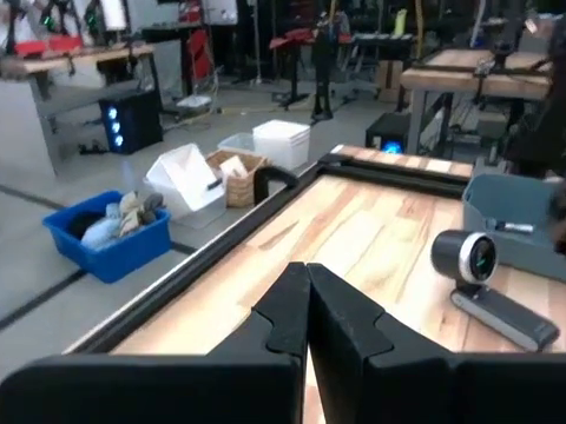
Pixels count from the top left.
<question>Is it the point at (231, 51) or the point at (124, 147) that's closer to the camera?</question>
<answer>point at (124, 147)</answer>
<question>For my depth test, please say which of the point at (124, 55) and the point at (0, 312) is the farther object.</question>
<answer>point at (124, 55)</answer>
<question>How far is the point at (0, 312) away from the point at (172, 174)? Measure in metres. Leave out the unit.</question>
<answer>1.08</answer>
